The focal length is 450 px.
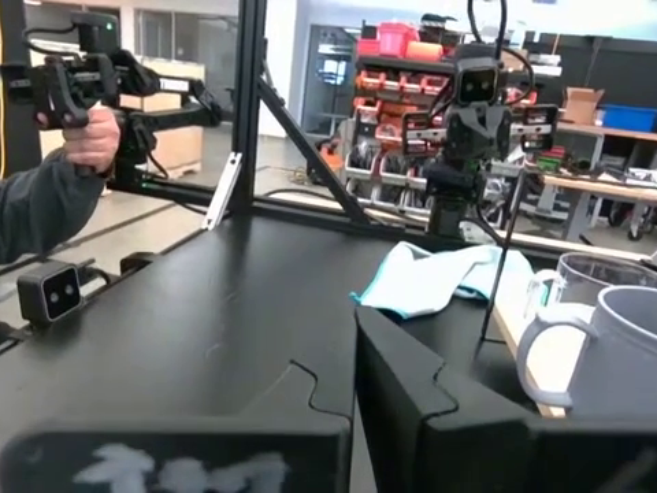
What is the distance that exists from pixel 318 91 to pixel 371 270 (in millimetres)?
4272

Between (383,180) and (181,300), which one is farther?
(383,180)

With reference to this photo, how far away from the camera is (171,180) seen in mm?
831

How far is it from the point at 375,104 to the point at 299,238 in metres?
1.775

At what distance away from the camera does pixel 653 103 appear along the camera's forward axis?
359.2 cm

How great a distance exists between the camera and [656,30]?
342.7cm

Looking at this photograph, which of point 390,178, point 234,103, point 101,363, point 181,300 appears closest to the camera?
point 101,363

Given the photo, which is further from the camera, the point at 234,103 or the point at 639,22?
the point at 639,22

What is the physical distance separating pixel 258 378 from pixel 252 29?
0.557 m

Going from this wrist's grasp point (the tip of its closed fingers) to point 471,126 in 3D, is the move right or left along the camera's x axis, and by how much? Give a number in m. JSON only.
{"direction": "right", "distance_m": 0.167}

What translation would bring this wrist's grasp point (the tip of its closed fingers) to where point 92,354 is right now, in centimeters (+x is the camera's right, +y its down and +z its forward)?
(-20.5, 7.1, 25.5)

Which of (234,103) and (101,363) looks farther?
(234,103)

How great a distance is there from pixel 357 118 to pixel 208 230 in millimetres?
1807

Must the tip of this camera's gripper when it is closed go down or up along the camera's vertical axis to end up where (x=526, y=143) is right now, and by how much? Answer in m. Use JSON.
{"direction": "up", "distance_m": 0.149}

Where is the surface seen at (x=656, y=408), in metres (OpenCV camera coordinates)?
(0.156, 0.077, 0.218)

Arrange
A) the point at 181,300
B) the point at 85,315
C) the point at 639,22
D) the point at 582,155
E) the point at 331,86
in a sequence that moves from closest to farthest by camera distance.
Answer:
the point at 85,315 → the point at 181,300 → the point at 582,155 → the point at 639,22 → the point at 331,86

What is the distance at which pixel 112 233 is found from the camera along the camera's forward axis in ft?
9.394

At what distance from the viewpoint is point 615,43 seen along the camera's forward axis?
11.669ft

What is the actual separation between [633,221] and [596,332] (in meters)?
3.971

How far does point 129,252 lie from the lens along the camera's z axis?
8.530 feet

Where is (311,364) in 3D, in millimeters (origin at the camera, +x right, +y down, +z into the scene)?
(-3, 20, 73)

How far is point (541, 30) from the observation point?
3591mm

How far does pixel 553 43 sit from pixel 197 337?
162.14 inches

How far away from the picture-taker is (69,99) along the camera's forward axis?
48.7cm

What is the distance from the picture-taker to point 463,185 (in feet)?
2.283

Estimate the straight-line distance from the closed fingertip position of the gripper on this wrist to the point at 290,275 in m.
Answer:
0.456

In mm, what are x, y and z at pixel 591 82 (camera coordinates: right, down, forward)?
(2100, -1308, 3639)
